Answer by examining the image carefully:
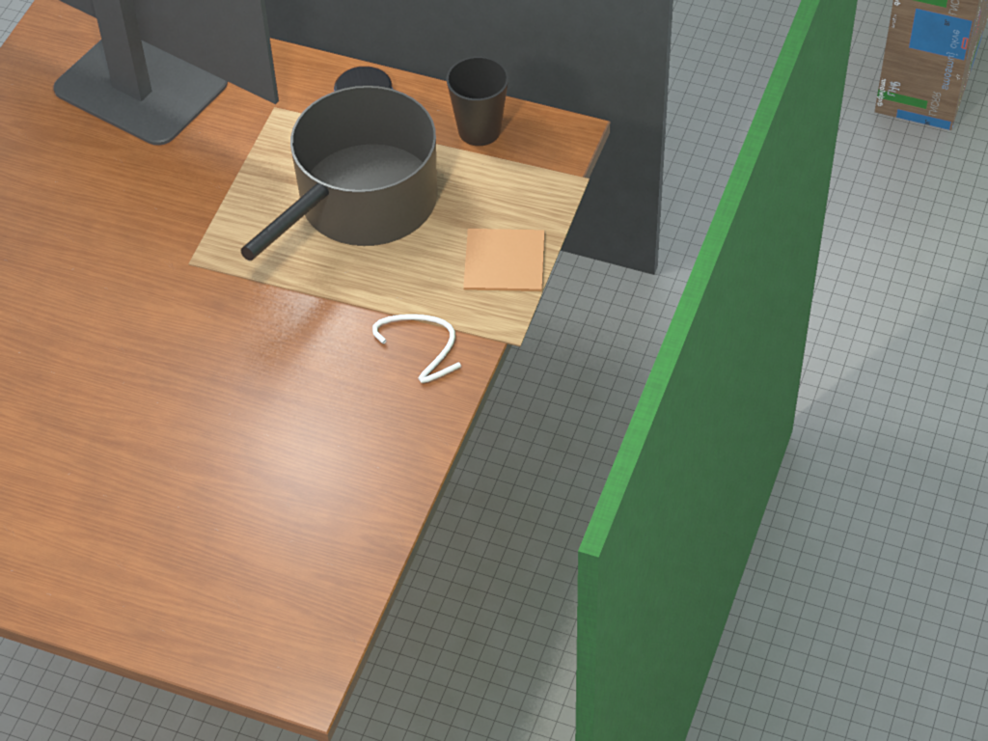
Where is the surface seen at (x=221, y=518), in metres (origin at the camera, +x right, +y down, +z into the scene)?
(-0.343, 0.186, 2.657)

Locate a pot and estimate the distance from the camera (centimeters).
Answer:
[360, 157], 302.2 centimeters

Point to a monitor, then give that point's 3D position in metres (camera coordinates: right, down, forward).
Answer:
(160, 78), at (-0.493, -0.432, 3.125)

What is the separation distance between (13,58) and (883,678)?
1.613 m

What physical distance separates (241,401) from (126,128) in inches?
20.92

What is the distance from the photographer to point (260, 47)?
9.413 feet

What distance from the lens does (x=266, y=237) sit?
275.6 cm

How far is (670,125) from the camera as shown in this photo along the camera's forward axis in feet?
12.890

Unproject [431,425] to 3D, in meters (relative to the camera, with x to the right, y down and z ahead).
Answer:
(-0.081, 0.071, 2.738)

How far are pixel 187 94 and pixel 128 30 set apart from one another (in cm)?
15.2

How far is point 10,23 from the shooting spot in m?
4.140

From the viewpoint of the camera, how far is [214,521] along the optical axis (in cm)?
265.5

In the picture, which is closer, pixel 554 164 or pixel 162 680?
pixel 162 680

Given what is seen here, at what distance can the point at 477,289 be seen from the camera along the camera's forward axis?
2.871m

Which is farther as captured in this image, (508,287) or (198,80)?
(198,80)

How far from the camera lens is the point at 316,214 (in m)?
2.910

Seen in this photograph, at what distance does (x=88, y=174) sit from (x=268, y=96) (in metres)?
0.298

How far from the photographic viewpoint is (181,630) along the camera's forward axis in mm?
2559
